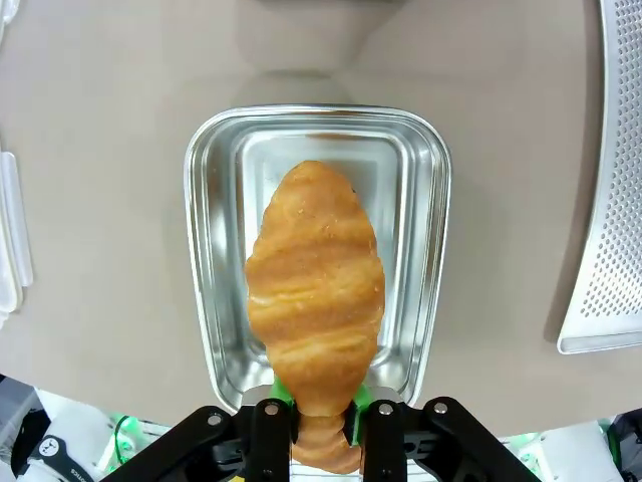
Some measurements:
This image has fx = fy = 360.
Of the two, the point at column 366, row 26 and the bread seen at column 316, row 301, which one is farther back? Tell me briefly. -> The point at column 366, row 26 is further away.
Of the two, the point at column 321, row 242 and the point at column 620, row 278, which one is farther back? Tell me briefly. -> The point at column 620, row 278 is further away.
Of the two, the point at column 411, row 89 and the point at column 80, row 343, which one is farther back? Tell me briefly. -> The point at column 80, row 343 is further away.
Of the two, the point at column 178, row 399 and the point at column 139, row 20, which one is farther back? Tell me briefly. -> The point at column 178, row 399 is further away.
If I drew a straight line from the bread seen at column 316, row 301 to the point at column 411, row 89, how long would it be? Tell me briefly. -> Approximately 5.5 inches.
